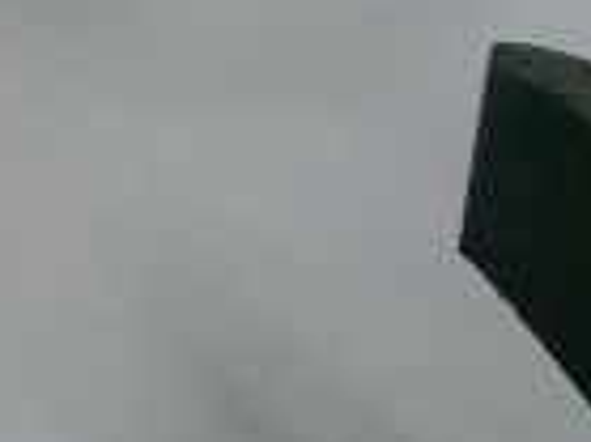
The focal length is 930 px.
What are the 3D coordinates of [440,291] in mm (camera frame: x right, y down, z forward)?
(24, 12, 174)

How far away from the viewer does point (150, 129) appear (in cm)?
20.1

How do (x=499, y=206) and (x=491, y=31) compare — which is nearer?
(x=499, y=206)

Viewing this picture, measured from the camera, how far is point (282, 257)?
0.180 meters

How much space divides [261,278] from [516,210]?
7.8cm

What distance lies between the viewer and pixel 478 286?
174 millimetres

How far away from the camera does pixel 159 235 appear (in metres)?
0.184

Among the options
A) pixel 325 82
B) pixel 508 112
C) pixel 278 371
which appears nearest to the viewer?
pixel 508 112

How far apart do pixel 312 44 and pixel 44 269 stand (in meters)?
0.081

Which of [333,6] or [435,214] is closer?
[435,214]

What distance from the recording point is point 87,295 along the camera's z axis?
0.176 m

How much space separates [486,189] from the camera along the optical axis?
113mm

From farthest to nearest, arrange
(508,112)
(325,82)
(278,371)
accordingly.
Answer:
(325,82), (278,371), (508,112)

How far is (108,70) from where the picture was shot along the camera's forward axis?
0.213 meters

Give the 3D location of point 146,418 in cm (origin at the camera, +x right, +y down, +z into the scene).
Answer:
(-2.6, 3.4, 16.1)

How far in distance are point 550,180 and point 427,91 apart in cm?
10.6

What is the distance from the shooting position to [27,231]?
18.6 centimetres

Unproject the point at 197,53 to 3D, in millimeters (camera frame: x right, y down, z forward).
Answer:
(-23, -39, 215)

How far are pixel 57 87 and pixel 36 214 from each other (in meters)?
0.038

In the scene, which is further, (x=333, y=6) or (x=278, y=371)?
(x=333, y=6)

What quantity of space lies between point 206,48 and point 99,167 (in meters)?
0.041

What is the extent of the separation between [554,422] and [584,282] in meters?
0.068

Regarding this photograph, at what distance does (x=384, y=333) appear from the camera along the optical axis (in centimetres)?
16.9
